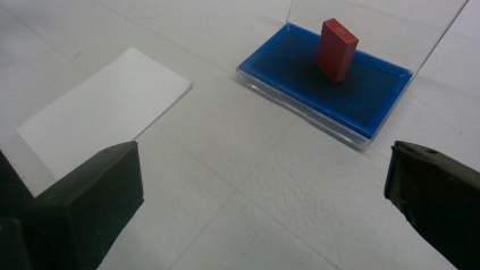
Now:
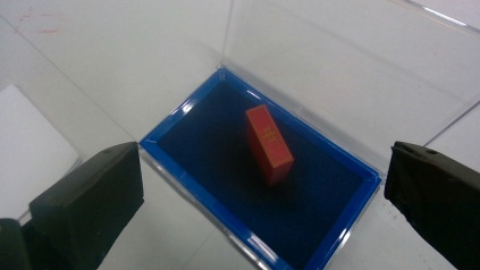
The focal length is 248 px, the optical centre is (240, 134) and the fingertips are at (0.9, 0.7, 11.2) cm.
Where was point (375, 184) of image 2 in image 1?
[407, 77]
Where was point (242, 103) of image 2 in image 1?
[305, 42]
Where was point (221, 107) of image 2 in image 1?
[291, 45]
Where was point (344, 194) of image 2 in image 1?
[386, 85]
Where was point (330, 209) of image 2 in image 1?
[379, 94]
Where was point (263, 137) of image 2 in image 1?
[337, 31]
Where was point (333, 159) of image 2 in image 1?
[375, 68]
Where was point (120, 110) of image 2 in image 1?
[214, 57]
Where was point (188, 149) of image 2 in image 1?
[273, 67]
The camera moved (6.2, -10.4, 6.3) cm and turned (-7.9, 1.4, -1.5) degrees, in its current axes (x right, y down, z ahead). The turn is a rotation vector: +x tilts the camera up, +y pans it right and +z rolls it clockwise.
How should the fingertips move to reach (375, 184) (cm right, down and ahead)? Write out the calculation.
In image 1: (407, 77)
Lens distortion: small
With the camera's turn undone = (407, 77) rotated by (7.9, -1.4, 1.5) degrees = (407, 45)
Parallax in y = 45 − 184 = -139 px
Pixels from centre = 45 − 134 = -89 px
Depth = (focal length × move down − pixels from centre × move ahead) ÷ parallax = (248 × (-10.4) − (-89) × 6.3) ÷ (-139) = (-2579.2 − (-560.7)) ÷ (-139) = -2018.5 ÷ (-139) = 14.5 cm
Right of the camera = (x − centre x) × depth ÷ focal length = (375 − 240) × 14.5 ÷ 248 = 7.9 cm
Down from the camera = (y − centre y) × depth ÷ focal length = (184 − 134) × 14.5 ÷ 248 = 2.9 cm
Offset = (right, down, depth) − fingertips = (7.9, 2.9, 14.5) − (0.9, 0.7, 11.2) = (7.0, 2.2, 3.3) cm
Between the fingers? no
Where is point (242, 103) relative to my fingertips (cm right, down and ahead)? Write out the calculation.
In image 1: (305, 42)
Lens distortion: small
With the camera's turn undone = (305, 42) rotated by (7.9, -1.4, 1.5) degrees = (305, 3)
Parallax in y = 3 − 103 = -100 px
Pixels from centre = 3 − 134 = -131 px
Depth = (focal length × move down − pixels from centre × move ahead) ÷ parallax = (248 × (-10.4) − (-131) × 6.3) ÷ (-100) = (-2579.2 − (-825.3)) ÷ (-100) = -1753.9 ÷ (-100) = 17.5 cm
Right of the camera = (x − centre x) × depth ÷ focal length = (242 − 240) × 17.5 ÷ 248 = 0.1 cm
Down from the camera = (y − centre y) × depth ÷ focal length = (103 − 134) × 17.5 ÷ 248 = -2.2 cm
Offset = (right, down, depth) − fingertips = (0.1, -2.2, 17.5) − (0.9, 0.7, 11.2) = (-0.8, -2.9, 6.3) cm
Between the fingers? no
